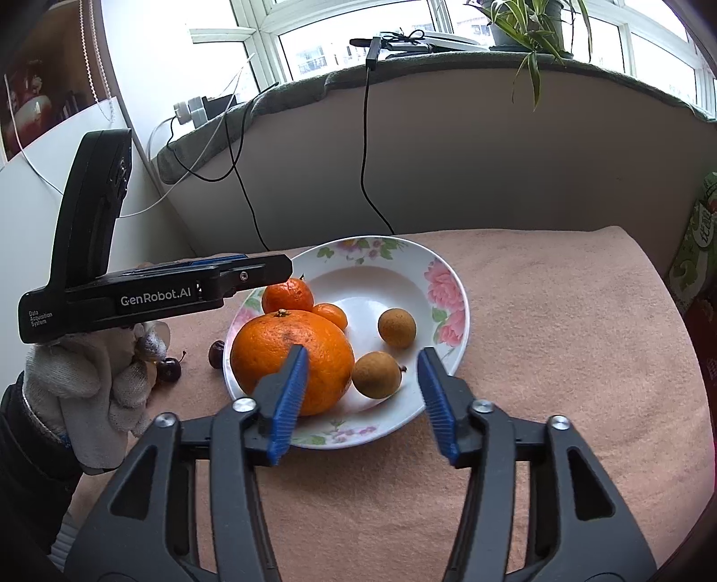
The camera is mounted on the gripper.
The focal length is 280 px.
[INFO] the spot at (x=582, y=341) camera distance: 14.7 centimeters
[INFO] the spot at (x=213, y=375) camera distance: 21.1 centimeters
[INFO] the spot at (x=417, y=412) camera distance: 12.3 centimeters
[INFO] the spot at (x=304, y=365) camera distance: 10.5 centimeters
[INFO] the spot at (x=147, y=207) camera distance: 47.2 centimeters
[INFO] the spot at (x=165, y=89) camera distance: 43.3 centimeters
